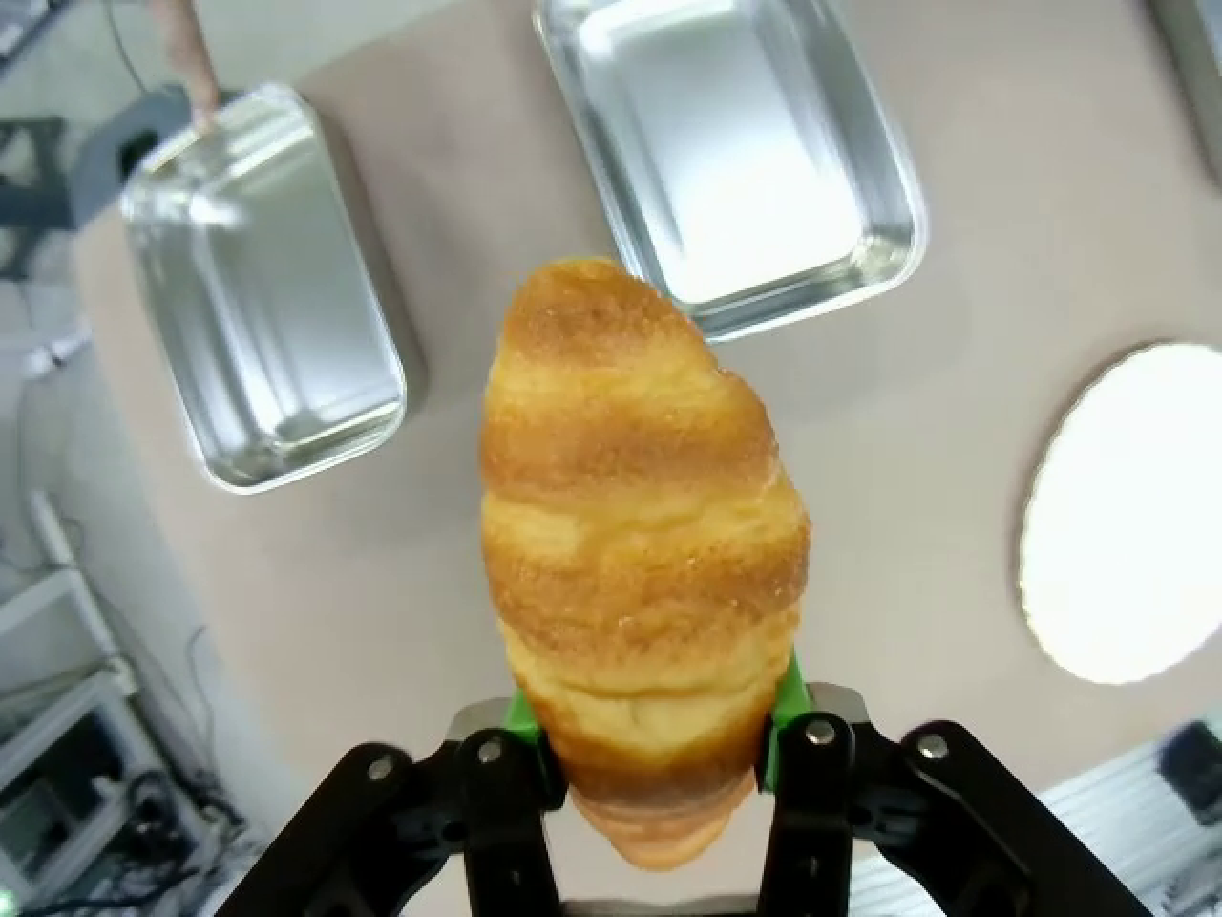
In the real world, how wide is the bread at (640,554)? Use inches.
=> about 2.1 inches
